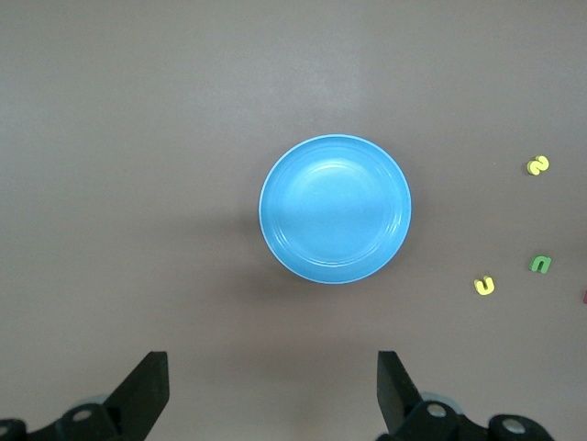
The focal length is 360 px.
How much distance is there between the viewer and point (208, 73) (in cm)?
44.4

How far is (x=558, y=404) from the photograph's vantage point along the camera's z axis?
1.801ft

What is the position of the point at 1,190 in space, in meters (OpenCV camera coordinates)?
(-0.395, -0.045, 0.471)

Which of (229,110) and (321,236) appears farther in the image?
(321,236)

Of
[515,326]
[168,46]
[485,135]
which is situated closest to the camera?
[168,46]

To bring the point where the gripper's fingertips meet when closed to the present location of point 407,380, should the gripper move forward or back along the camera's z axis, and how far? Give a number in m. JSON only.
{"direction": "back", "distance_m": 0.041}

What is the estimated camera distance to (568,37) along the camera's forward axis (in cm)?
43.9

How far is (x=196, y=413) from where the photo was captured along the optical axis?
54.4cm

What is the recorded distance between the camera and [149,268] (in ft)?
1.63

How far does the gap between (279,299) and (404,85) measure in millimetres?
332

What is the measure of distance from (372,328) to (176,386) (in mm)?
307

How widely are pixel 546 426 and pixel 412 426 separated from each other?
25.23 inches

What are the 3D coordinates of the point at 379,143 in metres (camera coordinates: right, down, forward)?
(0.109, -0.106, 0.466)

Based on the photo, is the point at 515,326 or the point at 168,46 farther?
the point at 515,326

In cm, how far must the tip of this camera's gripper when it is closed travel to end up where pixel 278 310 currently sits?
35.3

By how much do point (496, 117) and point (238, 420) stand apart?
571 millimetres

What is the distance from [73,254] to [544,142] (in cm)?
65.6

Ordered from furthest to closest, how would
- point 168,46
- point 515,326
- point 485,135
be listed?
point 515,326
point 485,135
point 168,46

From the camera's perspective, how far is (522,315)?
1.703 ft

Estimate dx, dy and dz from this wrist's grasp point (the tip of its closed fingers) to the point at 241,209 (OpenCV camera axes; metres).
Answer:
(-0.064, -0.082, 0.317)

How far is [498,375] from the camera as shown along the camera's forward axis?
0.54 meters

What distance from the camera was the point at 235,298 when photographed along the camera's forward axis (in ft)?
1.66

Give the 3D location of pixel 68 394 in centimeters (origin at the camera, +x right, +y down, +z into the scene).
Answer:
(-34.5, 25.7, 53.3)

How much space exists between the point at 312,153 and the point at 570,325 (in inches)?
18.06

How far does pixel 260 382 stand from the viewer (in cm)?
53.3

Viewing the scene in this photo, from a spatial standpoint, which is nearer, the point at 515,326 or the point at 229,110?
the point at 229,110

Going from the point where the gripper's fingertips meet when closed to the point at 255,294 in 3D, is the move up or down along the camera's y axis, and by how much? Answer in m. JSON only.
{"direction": "down", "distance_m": 0.037}
